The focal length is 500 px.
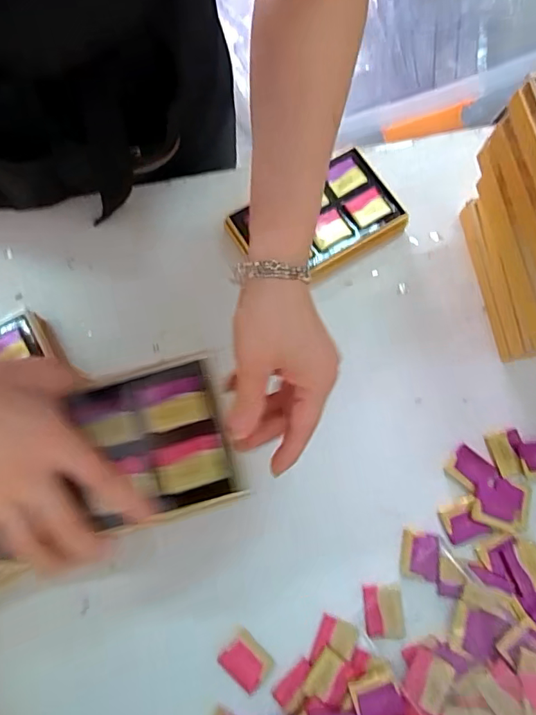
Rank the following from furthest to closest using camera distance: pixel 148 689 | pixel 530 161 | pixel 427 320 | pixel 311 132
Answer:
pixel 427 320 → pixel 148 689 → pixel 530 161 → pixel 311 132

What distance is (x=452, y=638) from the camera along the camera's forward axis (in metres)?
0.441

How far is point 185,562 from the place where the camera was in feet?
1.566

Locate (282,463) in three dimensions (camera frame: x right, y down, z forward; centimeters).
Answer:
(1.0, 7.1, 34.1)

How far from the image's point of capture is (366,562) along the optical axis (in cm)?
46.7

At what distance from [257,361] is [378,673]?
30.4 centimetres

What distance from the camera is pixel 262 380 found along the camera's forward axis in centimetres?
31.9

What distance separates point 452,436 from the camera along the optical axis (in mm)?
492

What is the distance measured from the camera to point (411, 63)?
705 millimetres

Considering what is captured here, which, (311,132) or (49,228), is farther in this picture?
(49,228)

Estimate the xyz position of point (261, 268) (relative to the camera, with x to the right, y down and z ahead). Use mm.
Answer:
(-4, -56, 307)

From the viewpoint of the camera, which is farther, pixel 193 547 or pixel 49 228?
pixel 49 228

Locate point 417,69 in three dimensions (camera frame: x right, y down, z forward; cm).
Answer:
(21.6, -41.6, 69.7)

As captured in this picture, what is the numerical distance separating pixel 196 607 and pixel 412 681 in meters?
0.190

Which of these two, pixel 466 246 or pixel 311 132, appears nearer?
pixel 311 132

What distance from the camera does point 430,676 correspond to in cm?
43.4

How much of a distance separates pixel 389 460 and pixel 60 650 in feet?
1.107

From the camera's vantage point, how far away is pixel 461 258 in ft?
1.759

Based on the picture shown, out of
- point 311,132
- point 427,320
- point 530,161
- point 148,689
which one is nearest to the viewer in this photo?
point 311,132

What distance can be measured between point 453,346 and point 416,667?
0.932 feet

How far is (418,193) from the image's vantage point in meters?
0.559

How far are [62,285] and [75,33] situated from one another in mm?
283

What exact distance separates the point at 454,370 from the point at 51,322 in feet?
1.377
